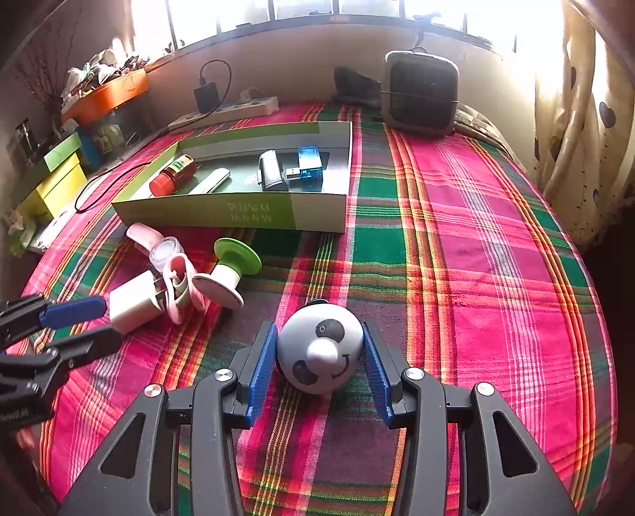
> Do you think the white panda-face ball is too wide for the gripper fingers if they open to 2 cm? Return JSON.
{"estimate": true}
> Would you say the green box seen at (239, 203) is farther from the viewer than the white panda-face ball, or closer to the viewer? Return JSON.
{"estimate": "farther"}
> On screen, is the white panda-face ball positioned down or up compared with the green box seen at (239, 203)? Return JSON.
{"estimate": "down"}
